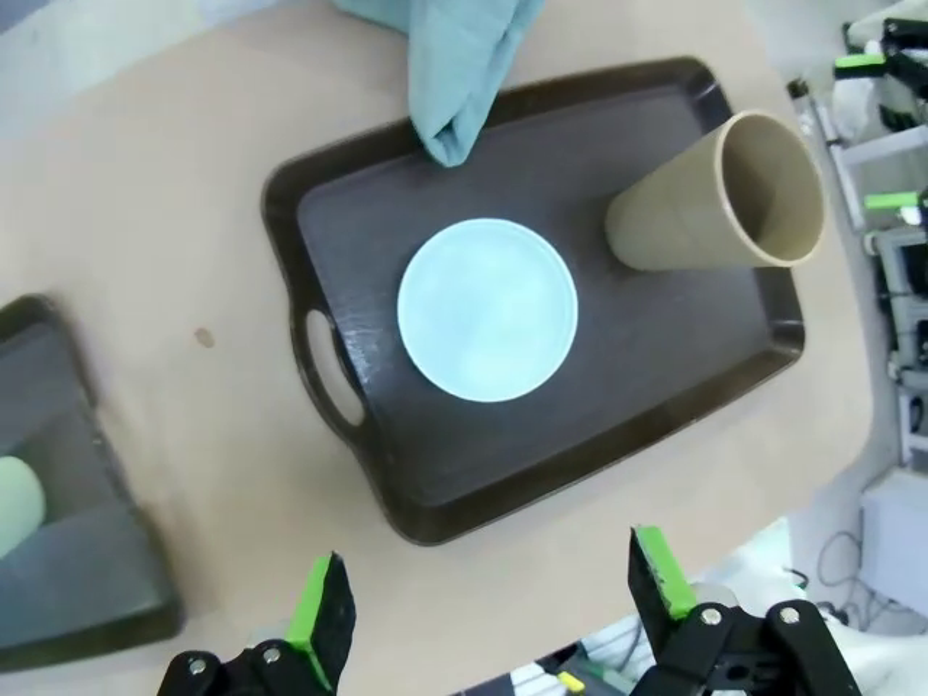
Find the cup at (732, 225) in the camera frame (x right, y down, z forward) and report its coordinates in cm.
=> (14.6, -7.0, 24.6)
